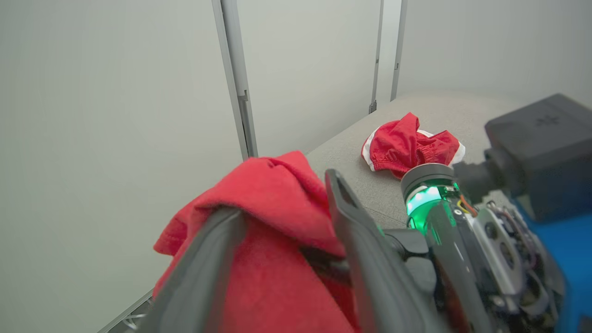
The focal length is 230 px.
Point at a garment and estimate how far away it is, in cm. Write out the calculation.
Location: (399, 147)
Edges: (363, 157), (450, 133)
Size in pixels = √((450 − 363)² + (157 − 133)²) = 90 px
Actual size ≈ 17.1 cm
Depth = focal length × actual size / size in pixels = 230 × 17.1 / 90 = 43.7 cm
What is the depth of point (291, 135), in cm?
93.4
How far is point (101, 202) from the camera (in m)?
0.459
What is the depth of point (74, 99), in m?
0.391
